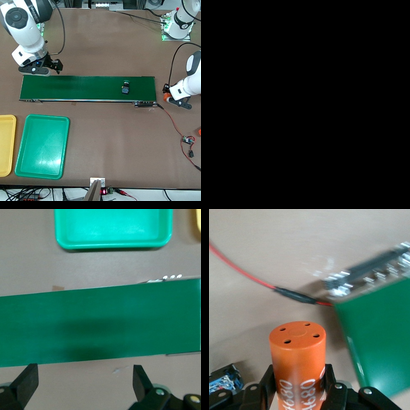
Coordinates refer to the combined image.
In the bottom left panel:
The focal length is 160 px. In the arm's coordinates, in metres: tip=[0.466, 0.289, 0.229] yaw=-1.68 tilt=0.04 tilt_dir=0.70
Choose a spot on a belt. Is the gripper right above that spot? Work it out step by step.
Belt: pixel (80, 326)
Going straight down, the gripper lands at: (94, 332)
Gap right in the picture ~ -0.028 m
Gap up in the picture ~ 0.013 m
Picture right, in the arm's axes = (cos(yaw), sin(yaw)) = (cos(-1.68), sin(-1.68)) = (-0.109, -0.994)
Picture up, in the arm's axes = (-sin(yaw), cos(yaw)) = (0.994, -0.109)
Move = gap right * picture right + gap up * picture up = -0.028 * (-0.109, -0.994) + 0.013 * (0.994, -0.109) = (0.016, 0.026) m
New position = tip + move = (0.466, 0.289) + (0.016, 0.026) = (0.482, 0.315) m
Length of the move = sqrt(0.016**2 + 0.026**2) = 0.031 m
Lined up (within 0.02 m)? 0.031 >= 0.02, so no
